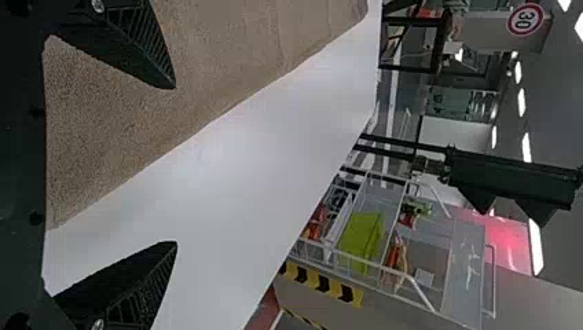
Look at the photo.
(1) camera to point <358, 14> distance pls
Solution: 72.4 centimetres
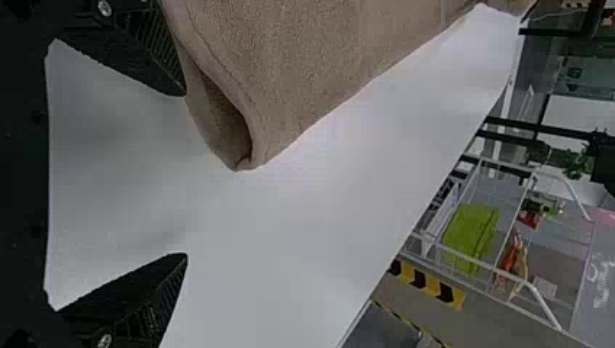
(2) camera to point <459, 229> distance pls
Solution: 163.0 centimetres
